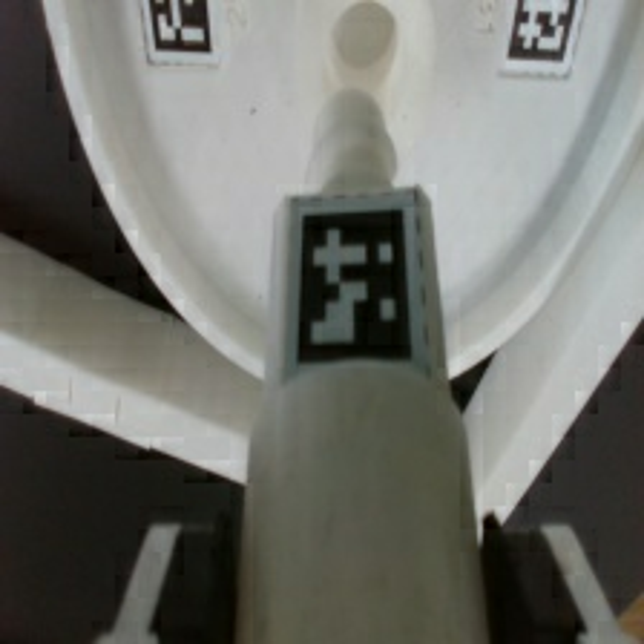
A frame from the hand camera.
the surface at 539,110 to the surface at 237,73 dist (cm): 11.3
the surface at 625,320 distance from viewpoint (cm): 17.4
the surface at 539,110 distance to camera (cm): 17.1
depth difference (the surface at 84,619 farther than the surface at 599,217) (cm): 16.6
measured depth of the surface at 53,145 (cm): 18.3
the surface at 237,73 observed depth (cm): 16.8
